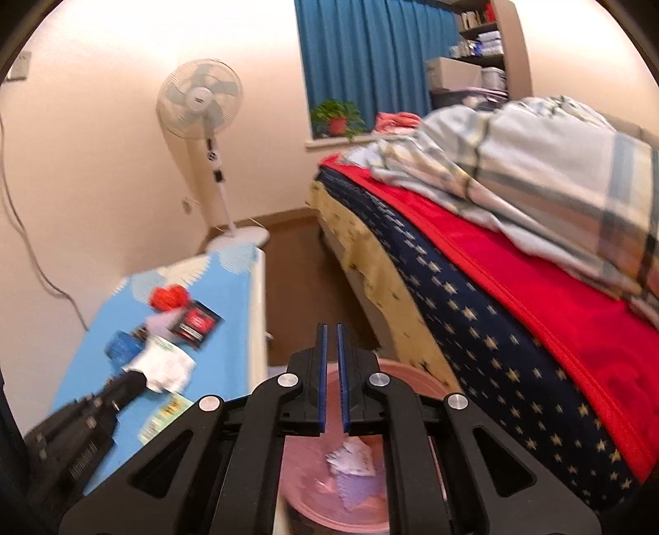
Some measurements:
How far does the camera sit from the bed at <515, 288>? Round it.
about 0.21 m
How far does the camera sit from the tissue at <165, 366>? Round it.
about 0.29 m
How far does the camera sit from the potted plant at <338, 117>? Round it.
about 1.58 m
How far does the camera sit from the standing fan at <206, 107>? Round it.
about 0.93 m
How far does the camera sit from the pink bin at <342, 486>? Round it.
about 0.36 m
